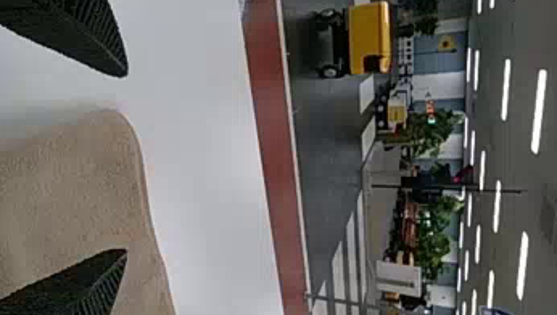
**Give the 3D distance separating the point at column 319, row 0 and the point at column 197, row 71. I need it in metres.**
4.090 m

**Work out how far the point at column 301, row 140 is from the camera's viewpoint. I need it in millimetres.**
3554 mm

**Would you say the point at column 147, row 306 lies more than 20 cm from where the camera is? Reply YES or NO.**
YES

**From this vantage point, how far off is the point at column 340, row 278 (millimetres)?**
4999 mm

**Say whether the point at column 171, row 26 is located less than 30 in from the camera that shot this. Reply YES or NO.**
YES

